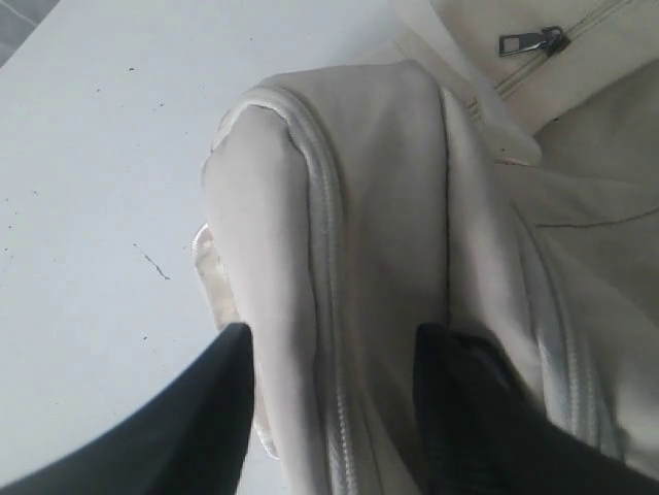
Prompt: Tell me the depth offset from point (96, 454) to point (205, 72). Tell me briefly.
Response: 34.3 cm farther.

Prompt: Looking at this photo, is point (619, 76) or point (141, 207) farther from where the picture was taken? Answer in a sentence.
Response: I think point (141, 207).

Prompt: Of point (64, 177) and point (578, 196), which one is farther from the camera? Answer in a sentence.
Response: I'd go with point (64, 177).

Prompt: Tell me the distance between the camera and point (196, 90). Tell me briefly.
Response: About 41.0 cm from the camera.

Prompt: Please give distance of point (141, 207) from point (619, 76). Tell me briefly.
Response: Roughly 33.7 cm in a straight line.

